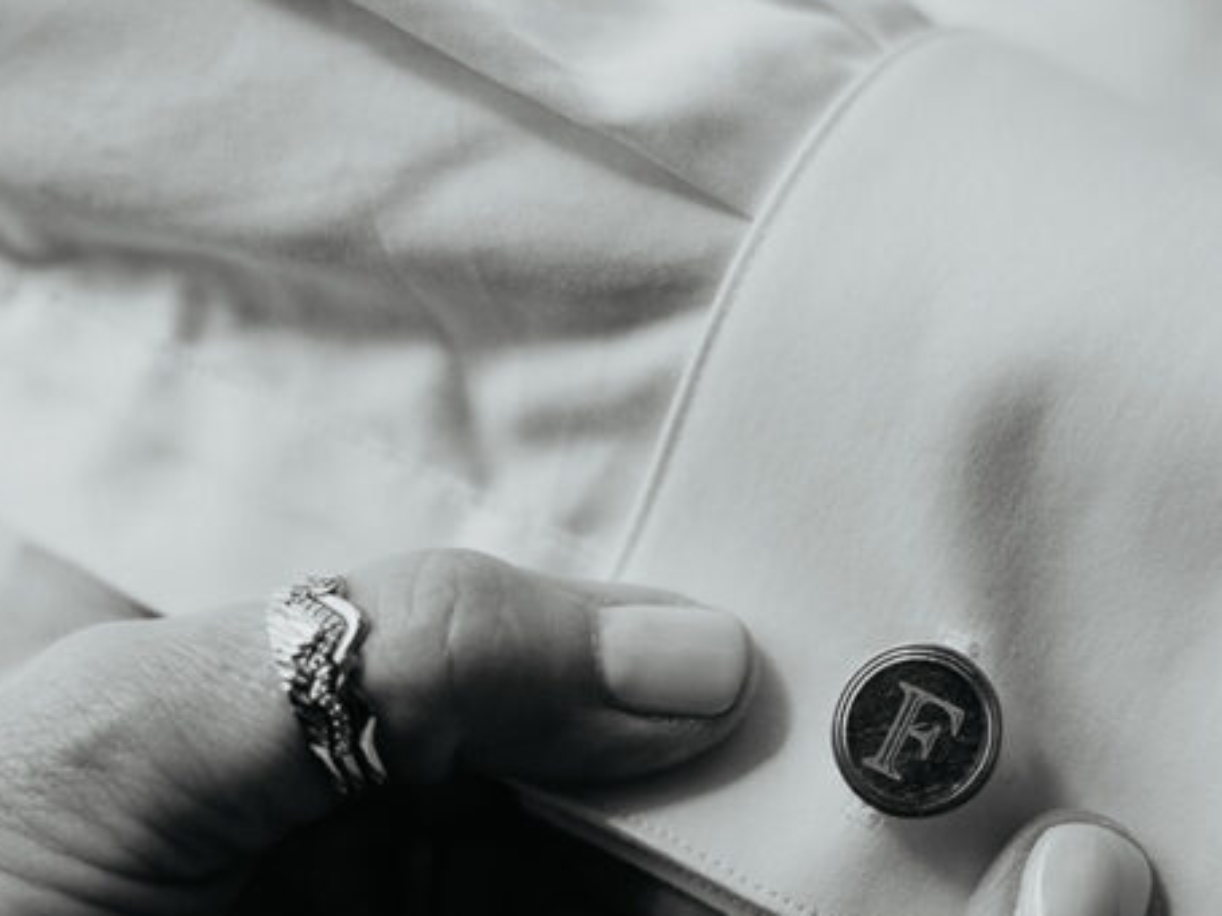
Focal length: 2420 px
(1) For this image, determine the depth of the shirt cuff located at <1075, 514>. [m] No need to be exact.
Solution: 0.24 m
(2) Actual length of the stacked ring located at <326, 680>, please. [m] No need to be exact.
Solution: 0.02 m
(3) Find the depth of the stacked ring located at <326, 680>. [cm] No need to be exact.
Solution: 23 cm
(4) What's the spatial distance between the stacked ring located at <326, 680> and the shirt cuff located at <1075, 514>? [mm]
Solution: 76 mm
